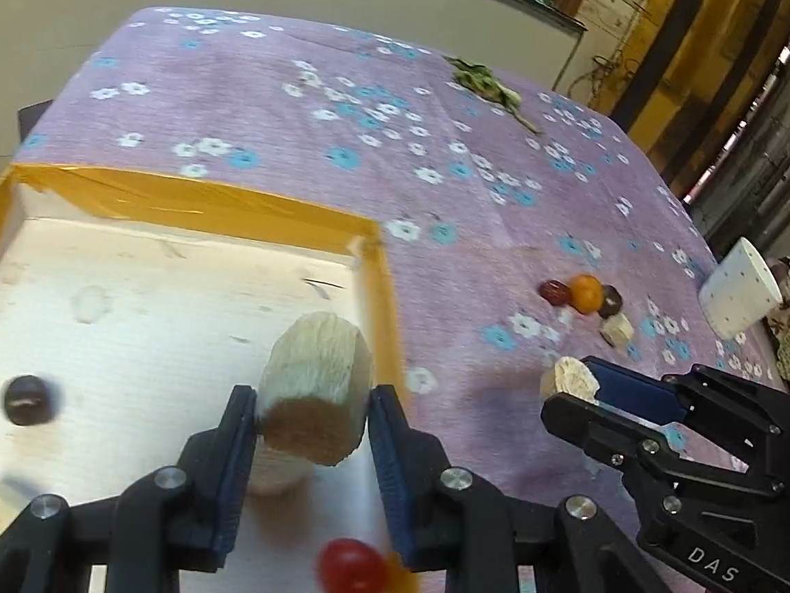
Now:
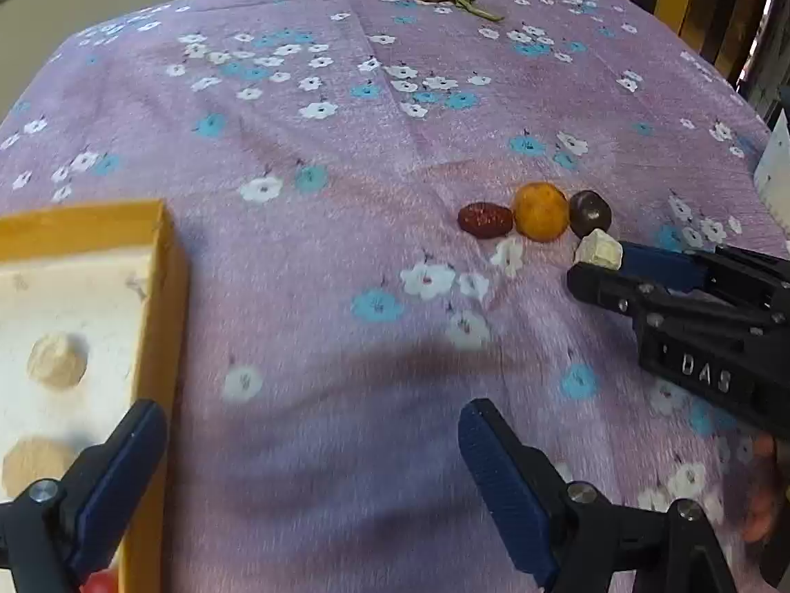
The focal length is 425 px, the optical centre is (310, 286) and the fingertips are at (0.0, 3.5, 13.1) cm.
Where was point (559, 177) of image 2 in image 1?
[591, 272]
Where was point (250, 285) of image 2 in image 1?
[411, 305]
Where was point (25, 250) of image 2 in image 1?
[172, 217]
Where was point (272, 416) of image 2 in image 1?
[445, 406]
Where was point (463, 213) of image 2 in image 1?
[545, 285]
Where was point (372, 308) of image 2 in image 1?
[496, 338]
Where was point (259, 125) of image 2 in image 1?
[393, 175]
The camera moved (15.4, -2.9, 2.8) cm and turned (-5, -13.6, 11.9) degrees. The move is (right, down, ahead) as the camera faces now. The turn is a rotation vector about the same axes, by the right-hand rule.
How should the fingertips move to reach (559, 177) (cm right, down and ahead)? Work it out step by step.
Same point in image 1: (591, 272)
Lens distortion: too large to triangulate
Depth ≈ 22.2 cm
Right of the camera ≈ 15.3 cm
Down from the camera ≈ -6.7 cm
From the fingertips = (right, down, depth) - fingertips = (15.3, -6.7, 22.2) - (0.0, 3.5, 13.1) = (15.3, -10.2, 9.1) cm
Is that point where the fingertips would close? no
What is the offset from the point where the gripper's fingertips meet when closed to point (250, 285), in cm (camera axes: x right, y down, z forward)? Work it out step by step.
Same point in image 1: (411, 305)
Lens distortion: small
Corrected for the turn = (411, 305) rotated by (5, 13.6, -11.9) degrees = (524, 234)
Parallax in x = 524 - 250 = 274 px
Pixels from centre = 524 - 310 = 214 px
Depth = (focal length · move right - pixels from centre · move ahead) / parallax = (425 · 15.4 - 214 · 2.8) / 274 = (6545 - 599.2) / 274 = 5945.8 / 274 = 21.7 cm
Right of the camera = (x - centre x) · depth / focal length = (250 - 310) · 21.7 / 425 = -3.1 cm
Down from the camera = (y - centre y) · depth / focal length = (285 - 286) · 21.7 / 425 = -0.1 cm
From the fingertips = (right, down, depth) - fingertips = (-3.1, -0.1, 21.7) - (0.0, 3.5, 13.1) = (-3.1, -3.6, 8.6) cm
Is that point where the fingertips would close? no
